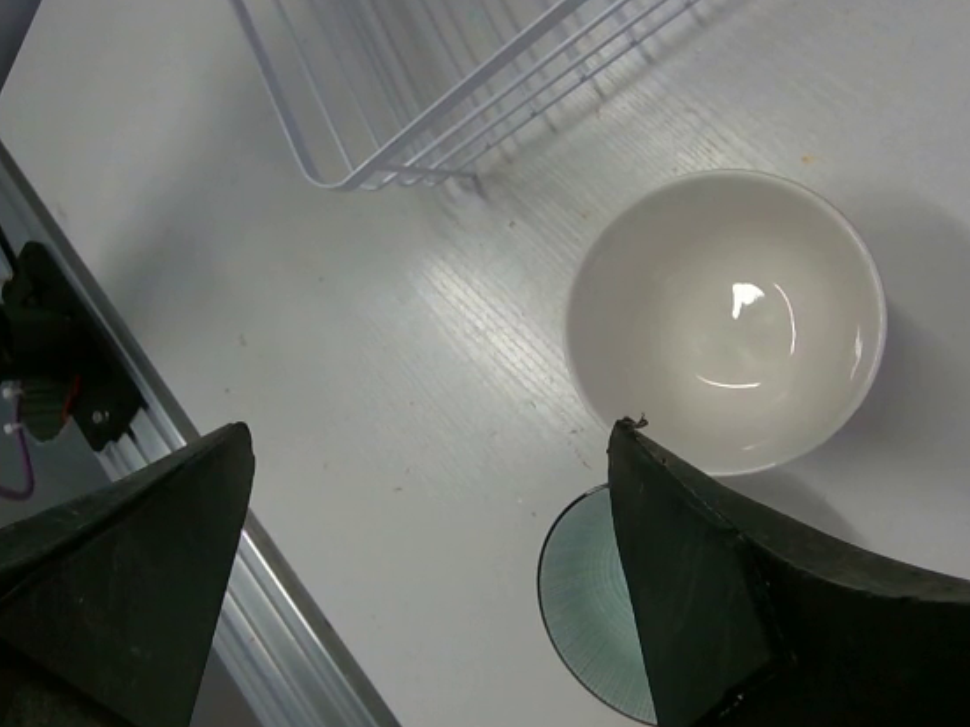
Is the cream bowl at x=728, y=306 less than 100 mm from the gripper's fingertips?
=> No.
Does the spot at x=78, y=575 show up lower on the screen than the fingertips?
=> Yes.
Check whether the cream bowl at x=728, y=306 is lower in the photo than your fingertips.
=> No.
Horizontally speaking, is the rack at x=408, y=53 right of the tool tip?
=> No.
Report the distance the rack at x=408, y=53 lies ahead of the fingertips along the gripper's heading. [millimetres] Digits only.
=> 342
